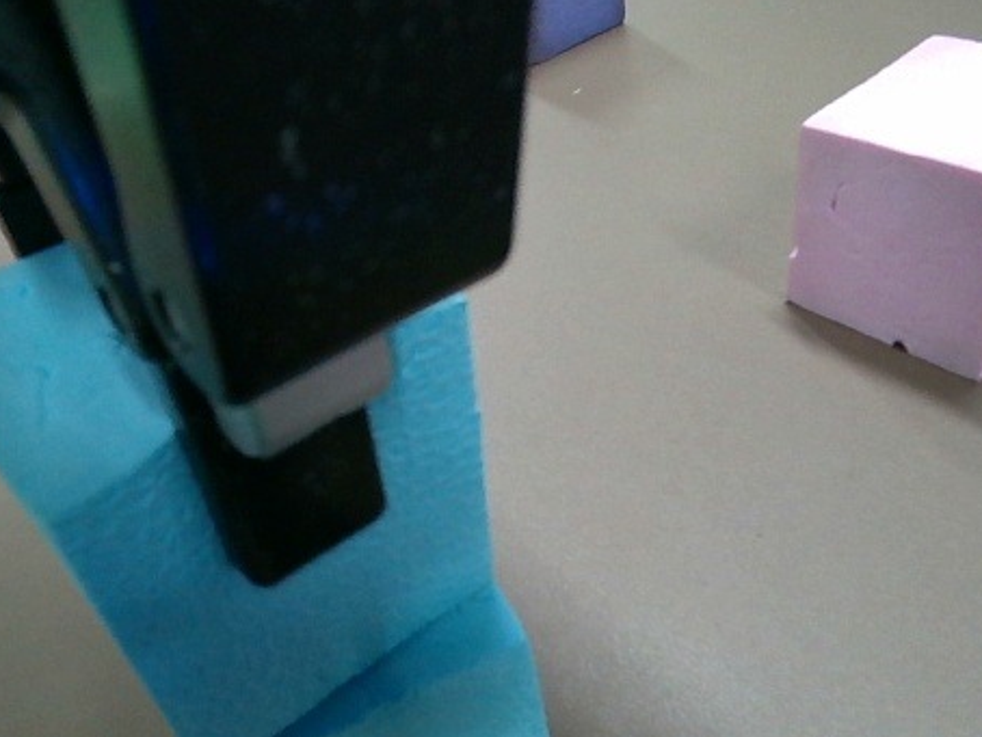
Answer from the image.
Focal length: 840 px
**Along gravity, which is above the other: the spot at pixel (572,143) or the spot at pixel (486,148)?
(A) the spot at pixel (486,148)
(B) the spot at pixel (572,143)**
A

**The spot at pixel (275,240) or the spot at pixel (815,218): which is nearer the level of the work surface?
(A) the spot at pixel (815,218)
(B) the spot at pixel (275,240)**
A

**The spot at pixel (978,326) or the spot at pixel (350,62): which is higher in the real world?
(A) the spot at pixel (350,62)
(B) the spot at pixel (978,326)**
A

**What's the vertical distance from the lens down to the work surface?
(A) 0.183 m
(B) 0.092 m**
A

